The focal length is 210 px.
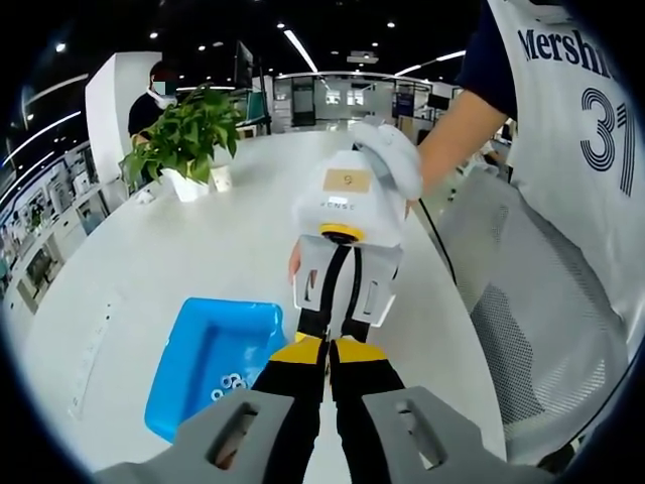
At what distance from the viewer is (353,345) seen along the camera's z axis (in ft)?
0.34

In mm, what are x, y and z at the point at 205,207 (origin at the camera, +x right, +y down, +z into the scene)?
(-333, -100, 512)

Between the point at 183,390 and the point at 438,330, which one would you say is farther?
the point at 438,330

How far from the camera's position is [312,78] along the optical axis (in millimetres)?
4607

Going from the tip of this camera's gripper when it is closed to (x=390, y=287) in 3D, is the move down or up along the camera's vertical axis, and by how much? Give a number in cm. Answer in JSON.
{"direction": "up", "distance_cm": 2.4}

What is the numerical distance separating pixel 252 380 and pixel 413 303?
0.725ft

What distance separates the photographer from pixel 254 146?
1.18 metres

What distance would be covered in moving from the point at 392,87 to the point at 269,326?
6.44 m

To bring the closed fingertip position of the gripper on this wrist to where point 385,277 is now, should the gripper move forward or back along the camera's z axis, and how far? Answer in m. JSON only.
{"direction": "forward", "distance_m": 0.047}

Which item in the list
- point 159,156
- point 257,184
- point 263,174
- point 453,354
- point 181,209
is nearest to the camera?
point 453,354

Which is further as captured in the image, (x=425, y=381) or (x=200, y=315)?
(x=200, y=315)

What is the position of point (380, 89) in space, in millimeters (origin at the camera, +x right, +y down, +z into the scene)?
(1498, -4272, 4626)

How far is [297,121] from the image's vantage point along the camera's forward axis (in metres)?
5.38

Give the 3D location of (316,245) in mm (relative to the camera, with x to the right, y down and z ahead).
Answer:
(-8, 2, 178)

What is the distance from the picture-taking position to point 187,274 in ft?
1.02

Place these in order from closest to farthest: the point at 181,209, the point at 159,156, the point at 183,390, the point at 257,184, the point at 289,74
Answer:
1. the point at 183,390
2. the point at 159,156
3. the point at 181,209
4. the point at 257,184
5. the point at 289,74

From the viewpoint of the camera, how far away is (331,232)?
121mm

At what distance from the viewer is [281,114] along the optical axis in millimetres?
5305

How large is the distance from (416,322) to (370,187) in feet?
0.66

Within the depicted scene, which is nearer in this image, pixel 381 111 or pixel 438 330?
pixel 438 330

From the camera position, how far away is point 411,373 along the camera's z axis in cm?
18.5

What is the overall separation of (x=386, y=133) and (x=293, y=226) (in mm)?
325

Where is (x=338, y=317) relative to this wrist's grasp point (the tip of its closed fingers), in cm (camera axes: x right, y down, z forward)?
(1.1, 3.2, 13.7)

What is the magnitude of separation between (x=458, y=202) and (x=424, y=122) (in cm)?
491.0

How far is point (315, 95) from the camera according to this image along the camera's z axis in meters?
4.94

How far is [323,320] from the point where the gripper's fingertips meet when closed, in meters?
0.05

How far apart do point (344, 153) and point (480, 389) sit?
274 millimetres
